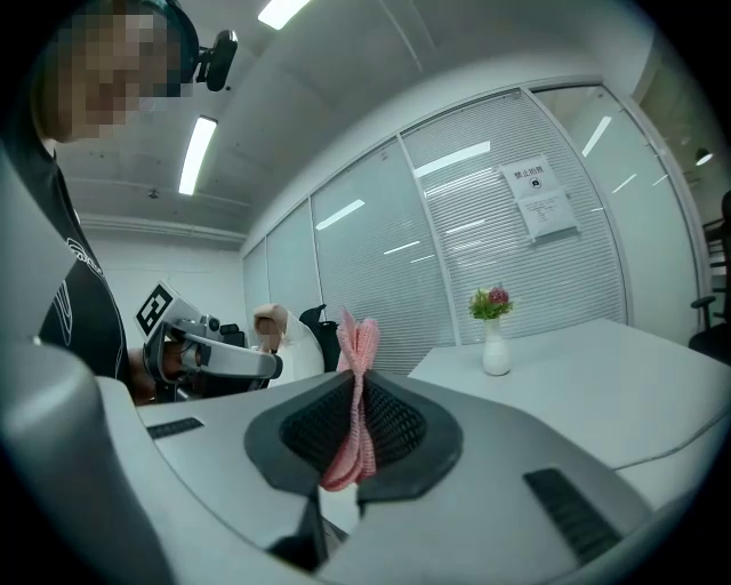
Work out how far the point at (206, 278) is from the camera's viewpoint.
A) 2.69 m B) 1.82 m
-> A
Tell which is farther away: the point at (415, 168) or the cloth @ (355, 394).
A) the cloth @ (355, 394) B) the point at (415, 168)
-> B
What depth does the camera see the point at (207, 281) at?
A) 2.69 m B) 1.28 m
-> A
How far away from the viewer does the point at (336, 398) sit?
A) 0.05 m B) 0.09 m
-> B
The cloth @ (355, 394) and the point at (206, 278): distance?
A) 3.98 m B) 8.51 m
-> A
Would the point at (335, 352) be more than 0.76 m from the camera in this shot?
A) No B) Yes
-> B
